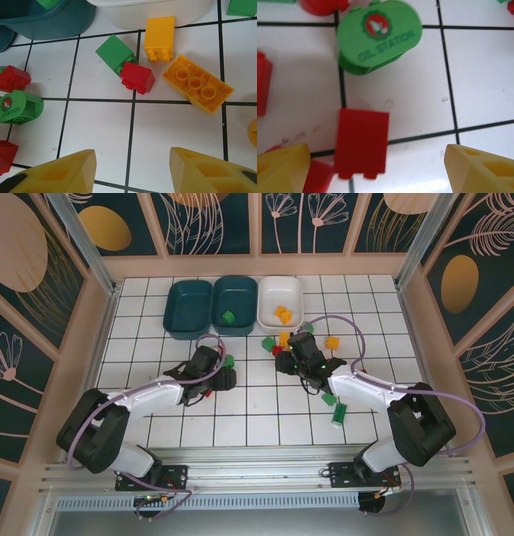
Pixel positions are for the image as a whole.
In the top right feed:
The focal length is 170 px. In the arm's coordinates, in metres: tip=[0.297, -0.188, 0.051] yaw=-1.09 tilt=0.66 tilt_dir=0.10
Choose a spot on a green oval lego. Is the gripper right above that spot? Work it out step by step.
Green oval lego: at (379, 34)
Spot straight below the gripper: (372, 148)
Gap right in the picture ≈ 0.004 m
Gap up in the picture ≈ 0.073 m
Picture right, in the arm's axes = (cos(yaw), sin(yaw)) = (cos(-1.09), sin(-1.09)) = (0.462, -0.887)
Picture up, in the arm's axes = (-sin(yaw), cos(yaw)) = (0.887, 0.462)
Move = gap right * picture right + gap up * picture up = 0.004 * (0.462, -0.887) + 0.073 * (0.887, 0.462) = (0.067, 0.030) m
New position = tip + move = (0.297, -0.188) + (0.067, 0.030) = (0.364, -0.158) m
Distance to move = sqrt(0.067^2 + 0.030^2) = 0.073 m
Lined up (within 0.02 m)? 0.073 >= 0.02, so no
